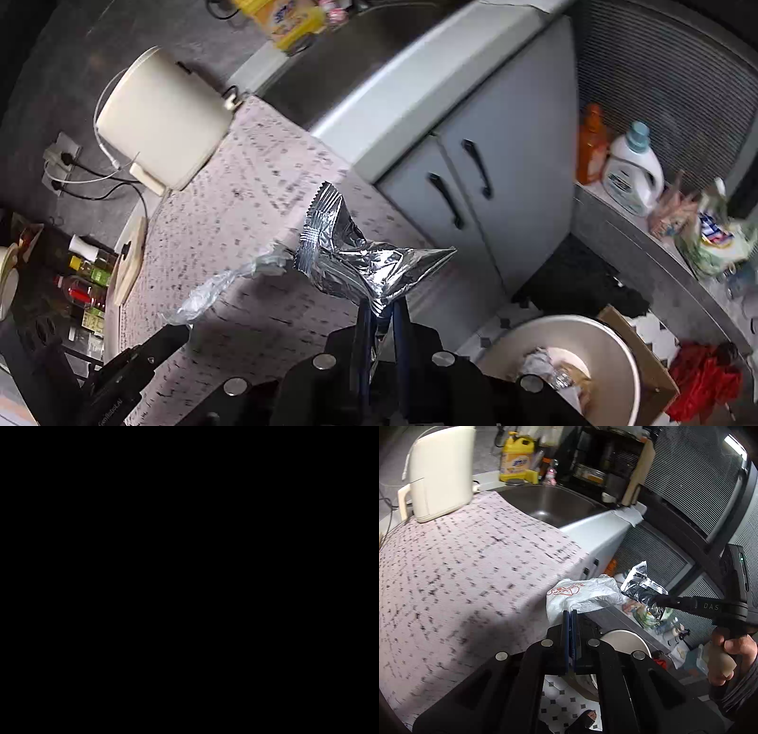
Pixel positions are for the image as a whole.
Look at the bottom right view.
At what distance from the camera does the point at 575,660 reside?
69 millimetres

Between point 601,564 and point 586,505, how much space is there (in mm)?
245

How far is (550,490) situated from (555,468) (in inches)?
5.26

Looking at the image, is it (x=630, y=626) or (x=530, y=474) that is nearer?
(x=530, y=474)

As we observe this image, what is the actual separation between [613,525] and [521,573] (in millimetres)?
330

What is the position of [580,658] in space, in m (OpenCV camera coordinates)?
(0.006, 0.044, 0.070)

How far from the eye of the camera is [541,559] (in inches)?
9.57

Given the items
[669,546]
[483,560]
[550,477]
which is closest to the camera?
[483,560]

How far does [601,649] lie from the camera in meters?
0.07

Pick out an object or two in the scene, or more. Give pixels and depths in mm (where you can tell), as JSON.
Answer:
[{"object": "white plastic bag", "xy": [582, 591], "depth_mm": 141}, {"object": "cream appliance", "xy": [440, 468]}, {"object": "tiled floor", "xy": [566, 698], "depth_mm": 757}, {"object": "sink", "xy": [550, 502], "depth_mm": 596}]

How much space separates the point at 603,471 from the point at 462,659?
27.62 inches

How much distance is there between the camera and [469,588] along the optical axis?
174 millimetres

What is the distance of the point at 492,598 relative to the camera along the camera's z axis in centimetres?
17.6

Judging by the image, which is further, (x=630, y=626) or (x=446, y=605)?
(x=630, y=626)

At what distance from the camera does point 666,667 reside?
2.713 feet

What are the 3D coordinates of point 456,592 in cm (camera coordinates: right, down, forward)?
(-16.0, 2.1, 16.3)

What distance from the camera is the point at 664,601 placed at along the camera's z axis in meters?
0.18

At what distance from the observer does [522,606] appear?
186 mm
